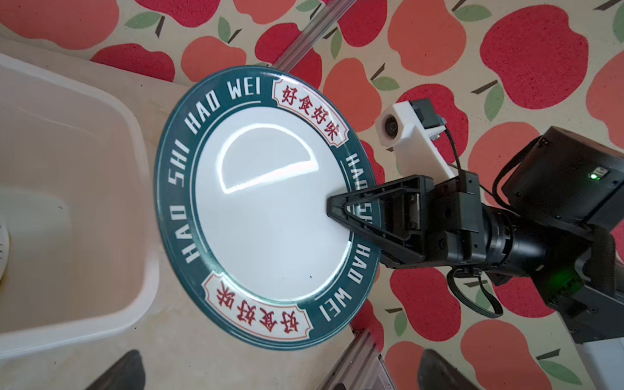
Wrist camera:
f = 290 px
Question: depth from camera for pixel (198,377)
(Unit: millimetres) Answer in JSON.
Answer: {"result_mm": 398}

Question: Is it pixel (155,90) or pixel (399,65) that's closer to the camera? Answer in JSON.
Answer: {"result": "pixel (155,90)"}

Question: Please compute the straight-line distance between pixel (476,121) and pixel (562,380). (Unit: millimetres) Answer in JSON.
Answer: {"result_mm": 520}

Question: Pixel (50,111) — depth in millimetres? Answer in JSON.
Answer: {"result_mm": 265}

